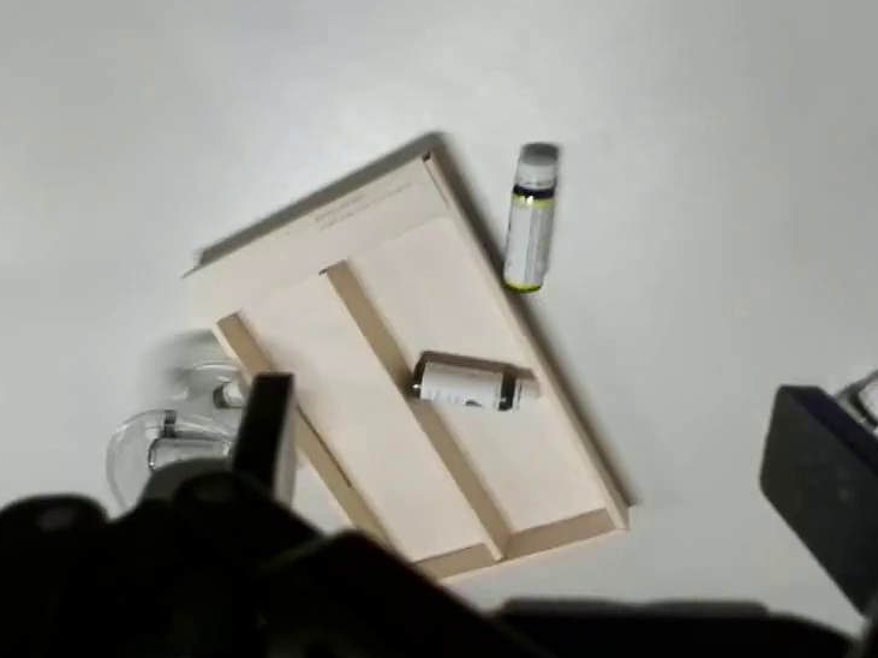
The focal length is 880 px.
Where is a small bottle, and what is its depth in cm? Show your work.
Location: (529, 231)
Edges: (521, 291), (541, 143)
Apparent size = sqrt((541 - 521)**2 + (291 - 143)**2) = 149 px
Actual size ~ 8.9 cm
Distance from the camera = focal length * actual size / apparent size = 880 * 8.9 / 149 = 52.6 cm
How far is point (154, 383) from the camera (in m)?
0.640
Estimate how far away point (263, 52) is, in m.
0.510
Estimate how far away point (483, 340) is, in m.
0.564
